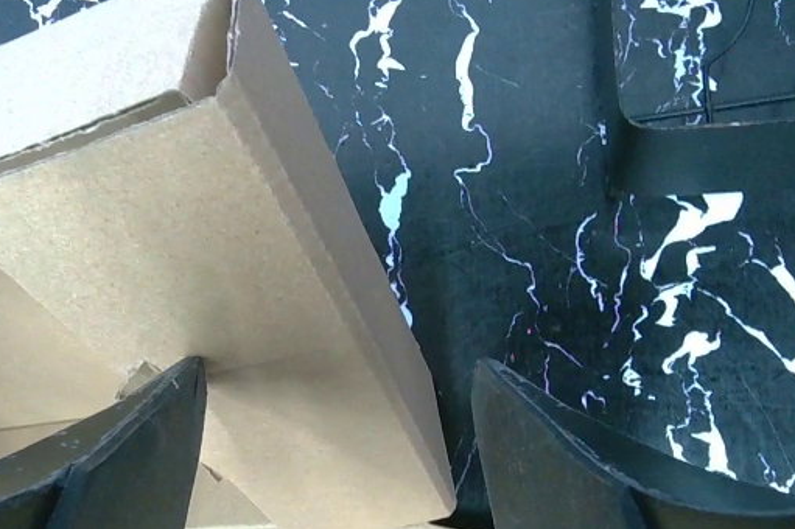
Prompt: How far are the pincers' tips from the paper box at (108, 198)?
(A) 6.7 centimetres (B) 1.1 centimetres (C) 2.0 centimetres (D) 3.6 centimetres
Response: A

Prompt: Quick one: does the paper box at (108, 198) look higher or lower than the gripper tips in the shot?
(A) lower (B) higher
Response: B

